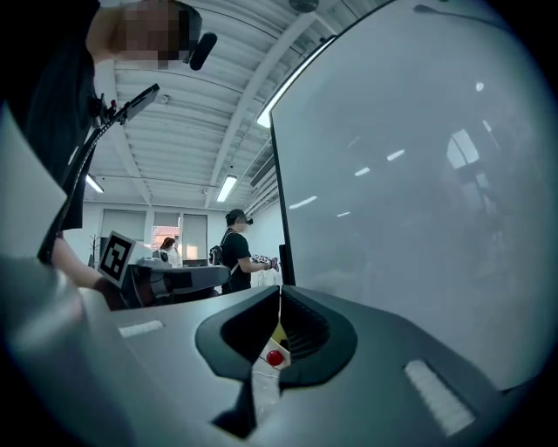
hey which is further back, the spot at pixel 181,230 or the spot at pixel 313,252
the spot at pixel 181,230

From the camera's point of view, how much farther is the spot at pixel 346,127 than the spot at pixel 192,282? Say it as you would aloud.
nine centimetres

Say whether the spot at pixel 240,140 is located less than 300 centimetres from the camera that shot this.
yes

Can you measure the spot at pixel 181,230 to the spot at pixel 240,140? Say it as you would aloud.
three hundred thirty-eight centimetres

